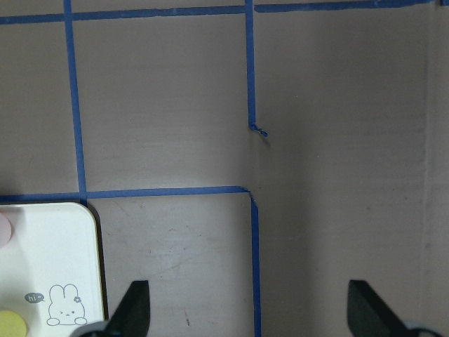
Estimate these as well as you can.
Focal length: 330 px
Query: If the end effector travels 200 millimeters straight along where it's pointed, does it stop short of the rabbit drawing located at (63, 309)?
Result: yes
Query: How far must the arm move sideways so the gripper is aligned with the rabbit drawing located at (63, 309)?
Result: left by 252 millimeters
